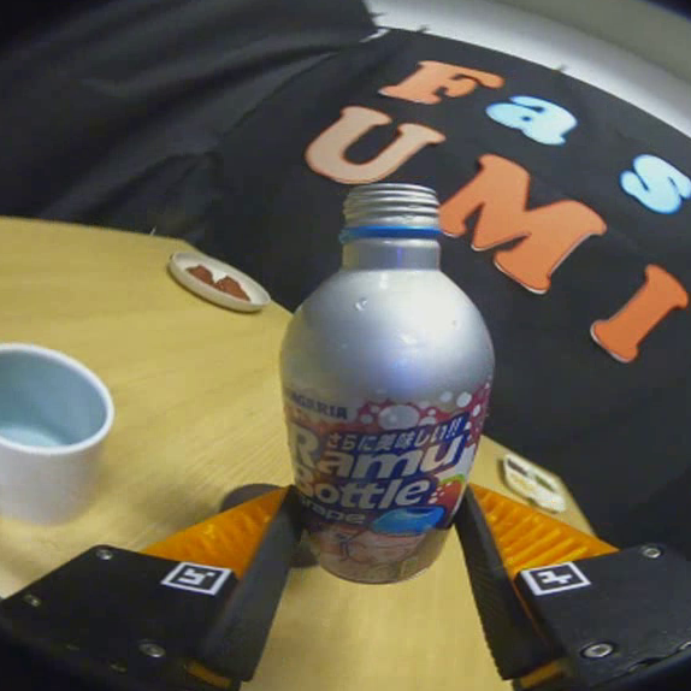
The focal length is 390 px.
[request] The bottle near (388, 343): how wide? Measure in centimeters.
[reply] 5.6 centimeters.
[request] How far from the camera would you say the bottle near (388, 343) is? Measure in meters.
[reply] 0.092 meters.
